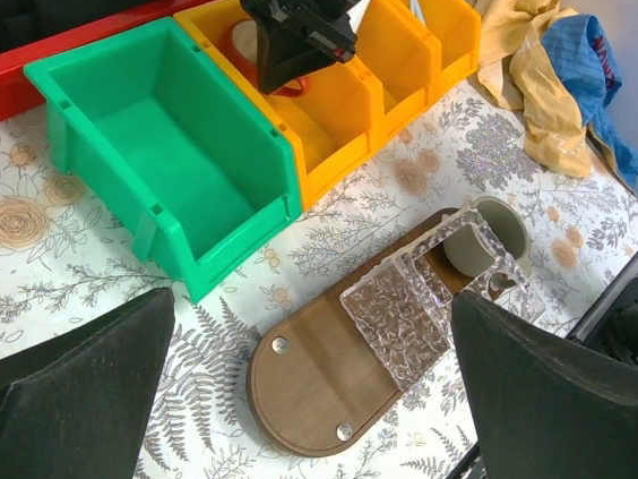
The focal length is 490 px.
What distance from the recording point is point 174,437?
0.322 meters

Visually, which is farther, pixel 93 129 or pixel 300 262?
pixel 300 262

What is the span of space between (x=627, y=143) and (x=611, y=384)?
829 mm

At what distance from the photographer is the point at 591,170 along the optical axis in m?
0.665

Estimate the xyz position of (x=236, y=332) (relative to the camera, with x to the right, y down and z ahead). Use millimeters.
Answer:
(-62, 71, 371)

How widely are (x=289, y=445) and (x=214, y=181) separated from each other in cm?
21.8

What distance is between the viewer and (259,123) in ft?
1.190

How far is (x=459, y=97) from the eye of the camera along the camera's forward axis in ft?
2.056

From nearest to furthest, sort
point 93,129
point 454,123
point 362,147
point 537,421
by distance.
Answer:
point 537,421 → point 93,129 → point 362,147 → point 454,123

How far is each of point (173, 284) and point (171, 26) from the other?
0.195 m

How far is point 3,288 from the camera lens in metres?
0.317

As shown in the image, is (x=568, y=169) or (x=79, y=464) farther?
(x=568, y=169)

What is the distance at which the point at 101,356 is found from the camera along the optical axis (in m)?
0.100

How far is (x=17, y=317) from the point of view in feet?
1.027

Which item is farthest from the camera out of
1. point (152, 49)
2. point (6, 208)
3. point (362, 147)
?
point (362, 147)

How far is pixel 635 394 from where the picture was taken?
7.0 cm

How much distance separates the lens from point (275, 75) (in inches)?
16.00

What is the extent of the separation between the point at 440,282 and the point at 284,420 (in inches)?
7.51

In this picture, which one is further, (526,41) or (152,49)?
(526,41)

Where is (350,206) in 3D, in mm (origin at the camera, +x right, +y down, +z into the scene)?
(30, -32, 471)

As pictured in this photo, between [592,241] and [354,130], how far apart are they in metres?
0.365

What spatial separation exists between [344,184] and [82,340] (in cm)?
39.5

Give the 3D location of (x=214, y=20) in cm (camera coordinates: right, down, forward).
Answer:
(-8.7, -18.1, 40.1)
